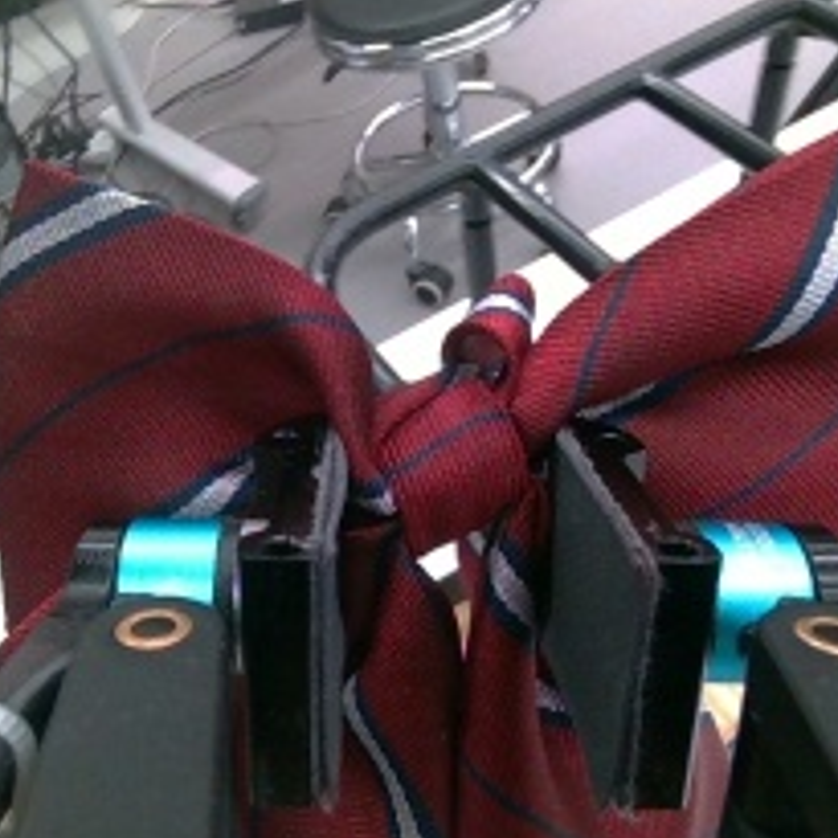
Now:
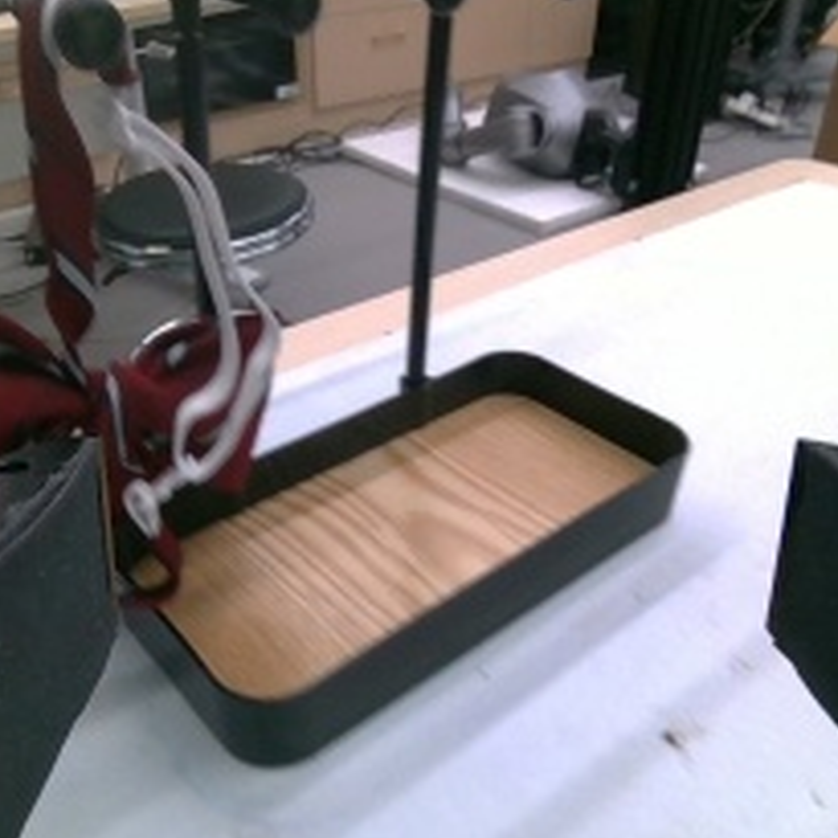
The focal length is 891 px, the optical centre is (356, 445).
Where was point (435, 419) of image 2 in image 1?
hidden
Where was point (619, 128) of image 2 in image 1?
out of view
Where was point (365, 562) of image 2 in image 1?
hidden
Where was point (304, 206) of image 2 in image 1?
out of view
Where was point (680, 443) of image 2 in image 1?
out of view
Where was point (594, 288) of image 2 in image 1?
out of view
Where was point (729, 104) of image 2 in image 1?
out of view
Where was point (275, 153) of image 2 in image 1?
out of view
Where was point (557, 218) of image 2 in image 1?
out of view
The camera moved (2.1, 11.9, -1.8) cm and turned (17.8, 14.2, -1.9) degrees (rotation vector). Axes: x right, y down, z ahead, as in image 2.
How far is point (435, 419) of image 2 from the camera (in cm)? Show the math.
Match in image 1: hidden, so can't triangulate
Depth by eye: about 37.2 cm
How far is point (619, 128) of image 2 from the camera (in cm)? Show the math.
Match in image 1: out of view, so can't triangulate
Depth by eye: about 238.6 cm
